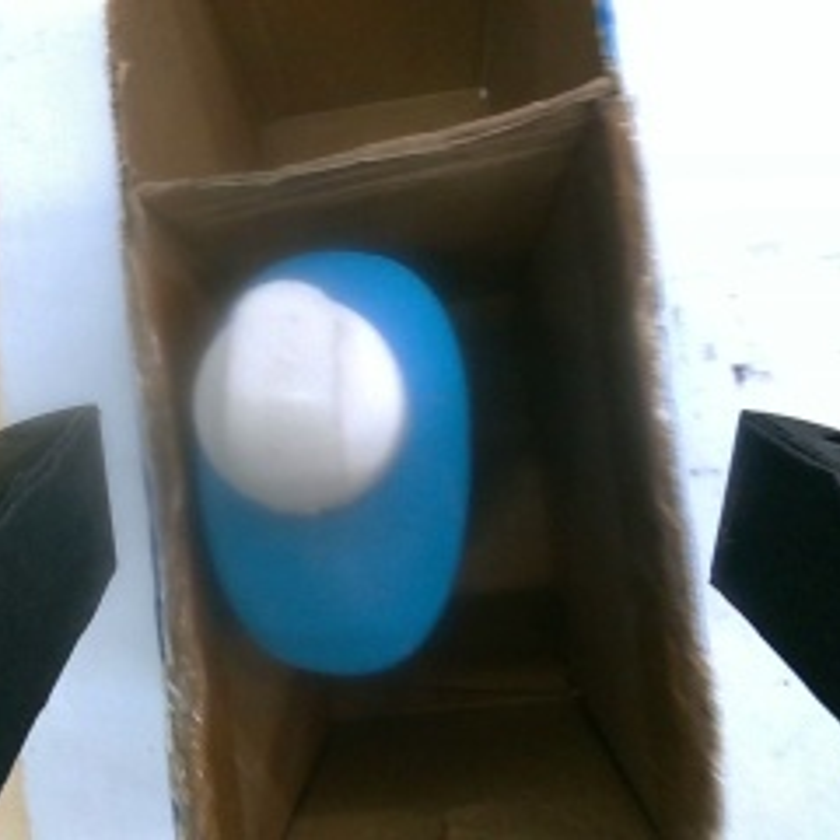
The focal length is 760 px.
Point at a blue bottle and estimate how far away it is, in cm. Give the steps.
Location: (369, 561)
Endpoints: (330, 253), (330, 673)
Size in the image = 673 - 253 = 420 px
Physical size ~ 8.0 cm
Distance from the camera = focal length * physical size / size in the image = 760 * 8.0 / 420 = 14.5 cm
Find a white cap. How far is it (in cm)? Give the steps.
Location: (299, 397)
Endpoints: (242, 489), (357, 317)
Size in the image = sqrt((357 - 242)**2 + (489 - 317)**2) = 207 px
Physical size ~ 3.0 cm
Distance from the camera = focal length * physical size / size in the image = 760 * 3.0 / 207 = 11.0 cm
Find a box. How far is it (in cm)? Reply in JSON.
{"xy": [628, 435], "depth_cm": 15.1}
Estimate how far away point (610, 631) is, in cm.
19.4
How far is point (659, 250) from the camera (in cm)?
29.9
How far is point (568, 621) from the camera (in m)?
0.275
